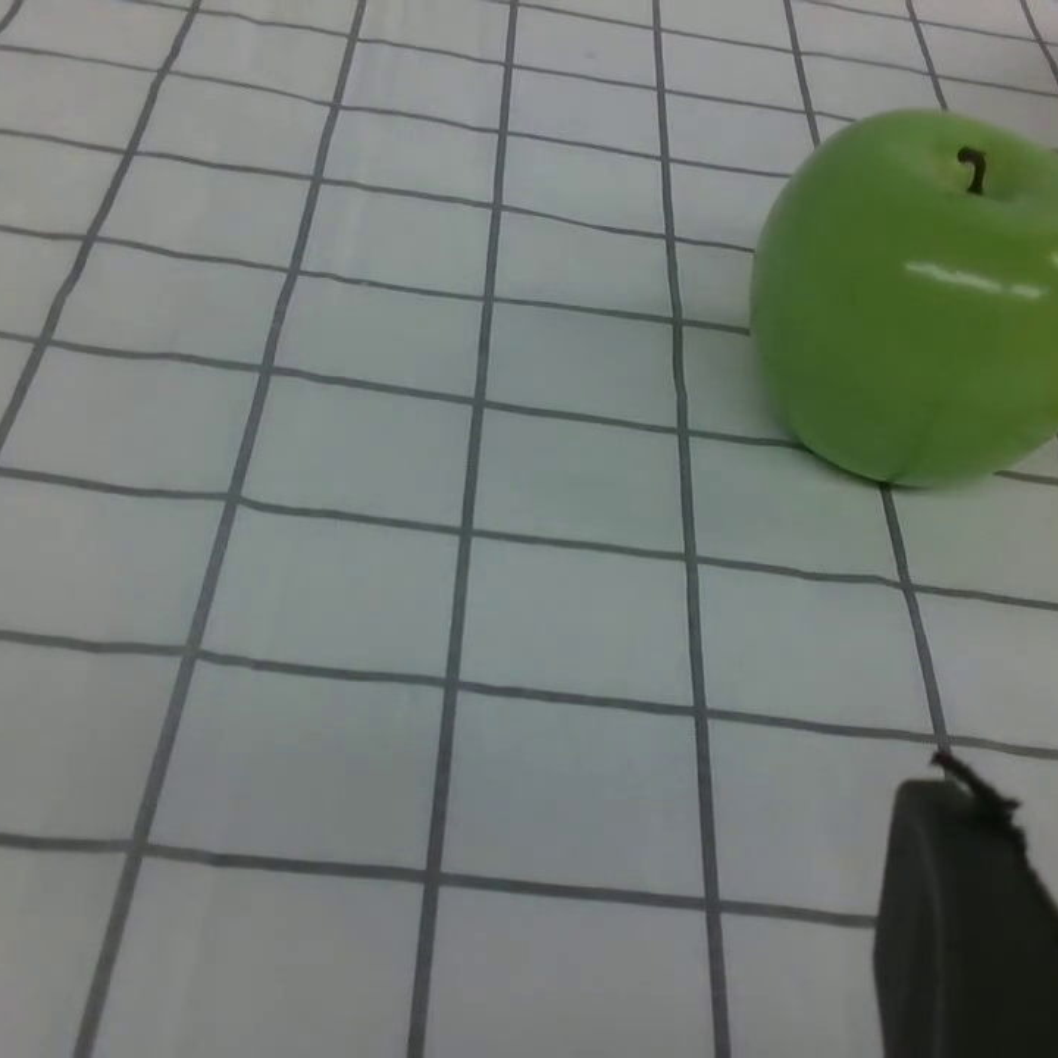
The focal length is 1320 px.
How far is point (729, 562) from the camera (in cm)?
28.6
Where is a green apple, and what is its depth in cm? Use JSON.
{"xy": [941, 254], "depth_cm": 26.2}
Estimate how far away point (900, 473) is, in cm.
29.9
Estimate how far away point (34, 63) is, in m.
0.369
